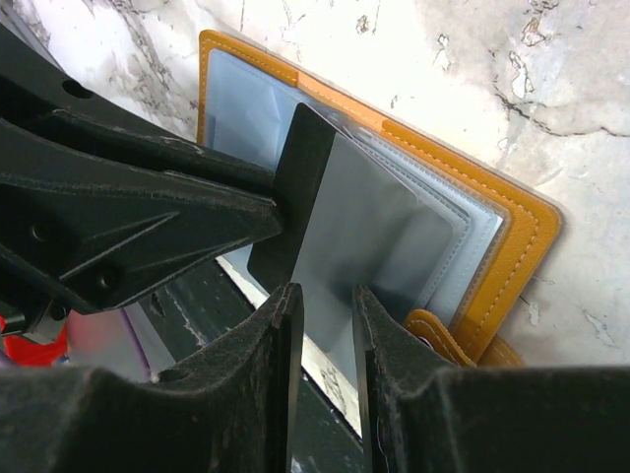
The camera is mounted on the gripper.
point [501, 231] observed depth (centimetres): 10.7
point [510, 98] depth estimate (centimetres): 10.2
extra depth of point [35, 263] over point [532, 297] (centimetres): 3.9
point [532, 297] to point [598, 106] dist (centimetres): 4.9
